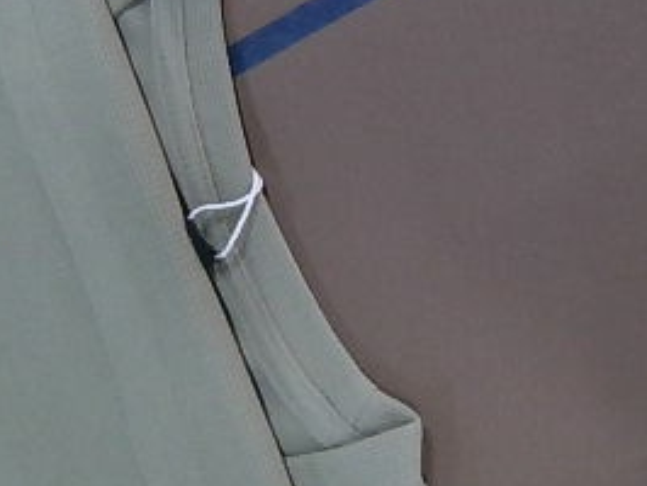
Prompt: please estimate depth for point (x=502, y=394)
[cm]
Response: 32.3 centimeters

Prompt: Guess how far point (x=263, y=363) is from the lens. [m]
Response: 0.354 meters

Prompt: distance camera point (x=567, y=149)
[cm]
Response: 31.5 centimeters

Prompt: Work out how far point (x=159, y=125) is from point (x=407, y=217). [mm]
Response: 89 millimeters

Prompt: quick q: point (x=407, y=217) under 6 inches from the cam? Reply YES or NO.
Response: NO

